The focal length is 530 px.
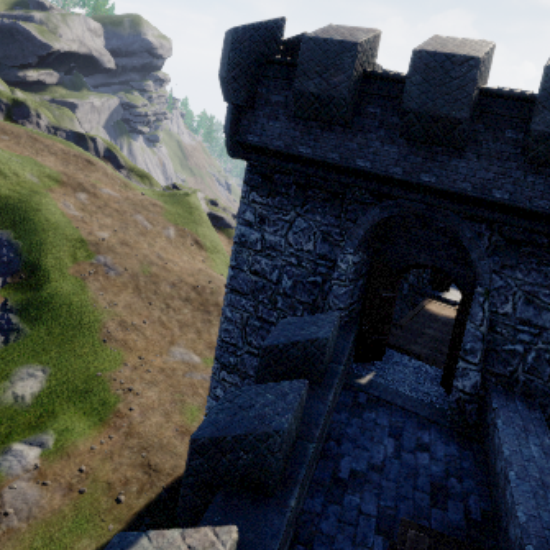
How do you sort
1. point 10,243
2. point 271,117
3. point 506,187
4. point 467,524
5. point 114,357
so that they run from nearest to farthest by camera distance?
1. point 467,524
2. point 506,187
3. point 271,117
4. point 114,357
5. point 10,243

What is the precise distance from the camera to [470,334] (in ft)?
36.5

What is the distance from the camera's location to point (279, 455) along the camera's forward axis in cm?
727

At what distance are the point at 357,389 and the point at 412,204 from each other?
4378 mm

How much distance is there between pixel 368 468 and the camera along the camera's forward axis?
1000cm

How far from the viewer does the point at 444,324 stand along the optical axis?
16.9 meters

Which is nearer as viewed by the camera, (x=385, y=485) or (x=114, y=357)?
(x=385, y=485)

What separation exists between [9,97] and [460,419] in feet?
211

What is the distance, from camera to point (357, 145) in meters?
11.2

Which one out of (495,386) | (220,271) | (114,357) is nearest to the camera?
(495,386)

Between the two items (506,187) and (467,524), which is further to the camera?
(506,187)

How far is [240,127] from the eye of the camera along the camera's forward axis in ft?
41.7

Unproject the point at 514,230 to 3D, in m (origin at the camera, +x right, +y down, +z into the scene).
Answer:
(4.75, -0.89, 10.02)

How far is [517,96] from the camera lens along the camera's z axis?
9.32 m

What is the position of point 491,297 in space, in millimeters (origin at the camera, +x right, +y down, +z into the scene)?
(4557, 434, 10906)

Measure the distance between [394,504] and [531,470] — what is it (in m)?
2.25

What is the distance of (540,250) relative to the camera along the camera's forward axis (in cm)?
1018

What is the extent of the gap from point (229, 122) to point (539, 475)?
31.6 ft

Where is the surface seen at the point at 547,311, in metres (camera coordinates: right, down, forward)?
(5.48, 0.68, 10.39)

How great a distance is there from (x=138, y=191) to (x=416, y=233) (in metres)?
42.0

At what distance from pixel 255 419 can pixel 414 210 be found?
5982 mm

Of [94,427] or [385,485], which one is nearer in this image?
[385,485]

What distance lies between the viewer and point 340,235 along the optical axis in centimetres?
1242
